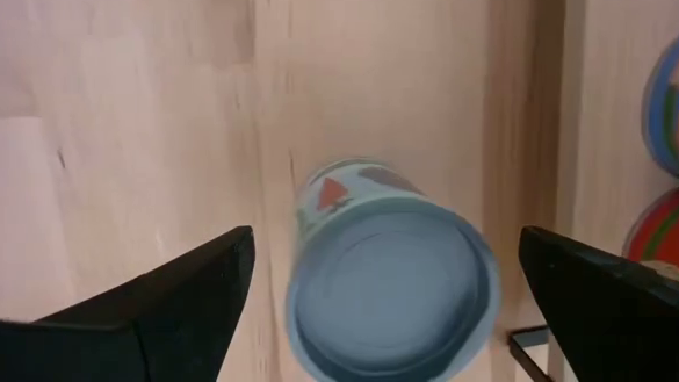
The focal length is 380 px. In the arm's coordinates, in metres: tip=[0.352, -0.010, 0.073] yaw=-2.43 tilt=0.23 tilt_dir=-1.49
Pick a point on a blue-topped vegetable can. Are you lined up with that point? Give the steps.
Blue-topped vegetable can: at (389, 283)
Spot straight below the gripper: (393, 239)
Error right in the picture ≈ -0.002 m
Error up in the picture ≈ -0.013 m
Picture right, in the arm's axes = (cos(yaw), sin(yaw)) = (cos(-2.43), sin(-2.43)) = (-0.757, -0.653)
Picture up, in the arm's axes = (-sin(yaw), cos(yaw)) = (0.653, -0.757)
Move = error right * picture right + error up * picture up = -0.002 * (-0.757, -0.653) + (-0.013) * (0.653, -0.757) = (-0.007, 0.011) m
Target = tip + move = (0.352, -0.010) + (-0.007, 0.011) = (0.345, 0.001) m
Distance to move = sqrt((-0.007)^2 + 0.011^2) = 0.013 m
Lined up (within 0.02 m)? 0.013 < 0.02, so yes
